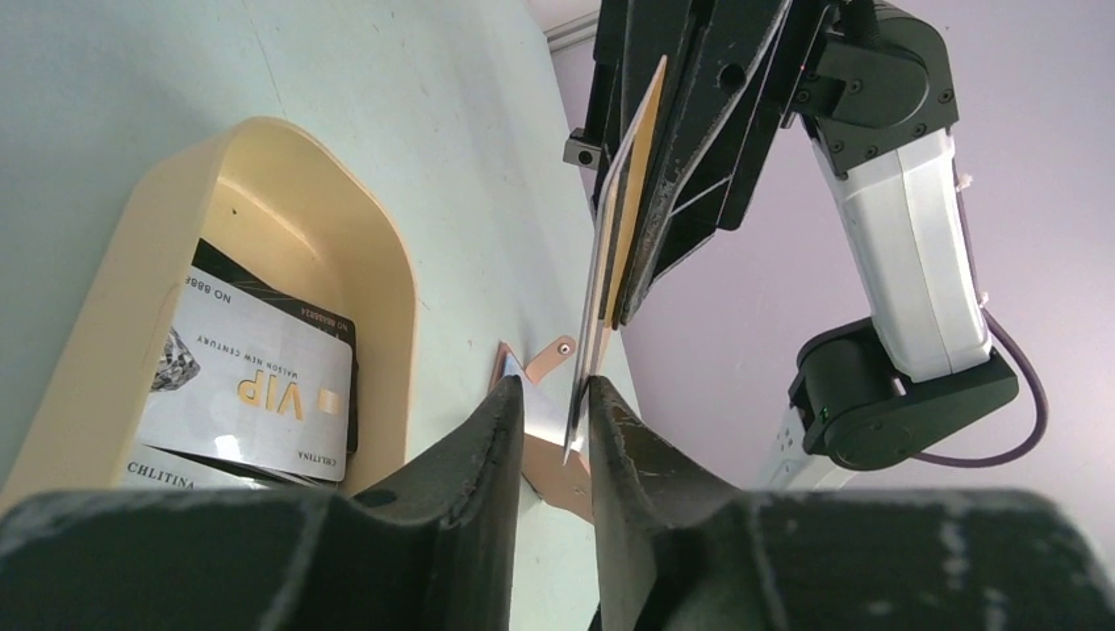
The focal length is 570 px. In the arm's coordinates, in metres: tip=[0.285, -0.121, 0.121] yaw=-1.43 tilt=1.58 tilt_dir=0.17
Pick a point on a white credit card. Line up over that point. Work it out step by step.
White credit card: at (245, 406)
Where the gripper would land: (273, 453)
Gap right in the picture ≈ -0.015 m
Gap up in the picture ≈ 0.008 m
Picture right, in the arm's axes = (cos(yaw), sin(yaw)) = (cos(-1.43), sin(-1.43)) = (0.140, -0.990)
Picture up, in the arm's axes = (-sin(yaw), cos(yaw)) = (0.990, 0.140)
Move = gap right × picture right + gap up × picture up = -0.015 × (0.140, -0.990) + 0.008 × (0.990, 0.140) = (0.006, 0.016) m
New position = tip + move = (0.285, -0.121) + (0.006, 0.016) = (0.291, -0.105) m
Length of the move = √(0.006² + 0.016²) = 0.017 m
Already lined up (within 0.02 m)? 0.017 < 0.02, so yes
